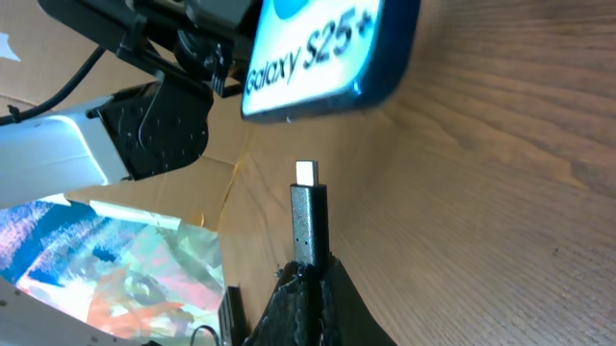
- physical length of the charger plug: 3 cm.
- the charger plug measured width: 1 cm.
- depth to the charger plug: 9 cm.
